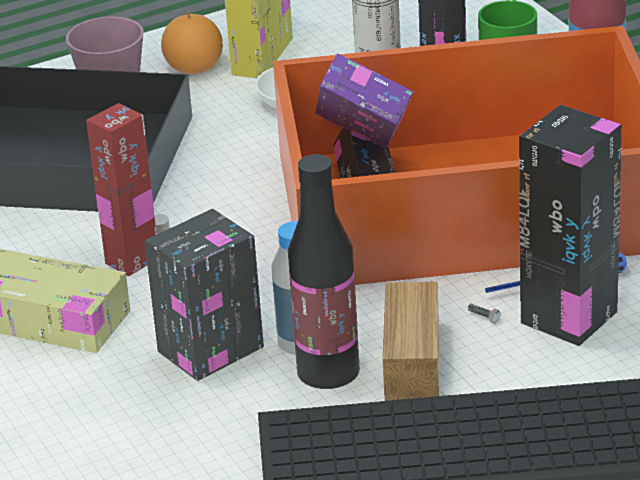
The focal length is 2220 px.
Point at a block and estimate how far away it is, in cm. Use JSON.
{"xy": [411, 340], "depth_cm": 206.1}
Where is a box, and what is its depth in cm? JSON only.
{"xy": [362, 101], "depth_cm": 220.0}
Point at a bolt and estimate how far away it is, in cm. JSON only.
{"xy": [485, 312], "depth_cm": 216.2}
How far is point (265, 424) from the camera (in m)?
2.027
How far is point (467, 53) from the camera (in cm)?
238.3
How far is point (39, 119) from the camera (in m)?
2.532
